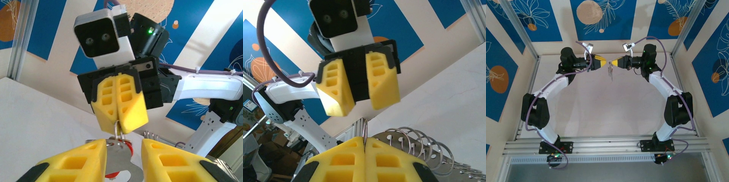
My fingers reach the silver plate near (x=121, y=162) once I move 2 millimetres left, 35 millimetres down and 16 millimetres forward.
